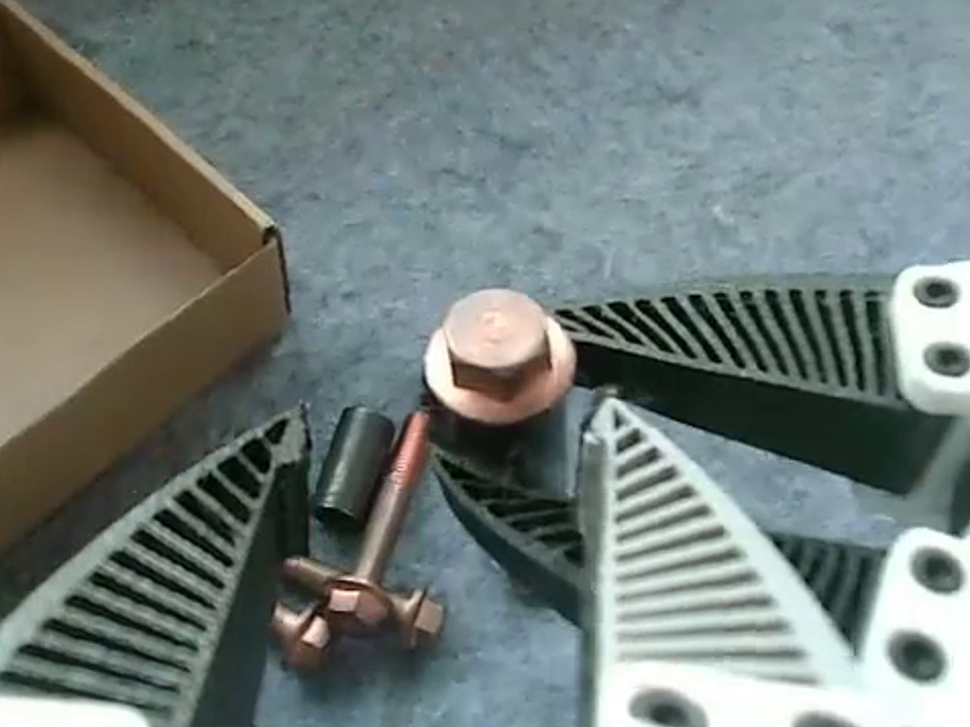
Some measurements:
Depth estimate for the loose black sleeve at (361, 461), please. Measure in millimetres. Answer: That's 274 millimetres.
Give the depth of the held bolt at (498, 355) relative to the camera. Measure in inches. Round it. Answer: Approximately 5 inches.
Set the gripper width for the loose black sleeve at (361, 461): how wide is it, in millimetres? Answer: Around 17 millimetres across.
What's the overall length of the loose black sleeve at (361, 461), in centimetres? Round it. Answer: Somewhere around 4 centimetres.
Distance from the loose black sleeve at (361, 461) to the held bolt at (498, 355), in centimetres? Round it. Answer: Just about 16 centimetres.
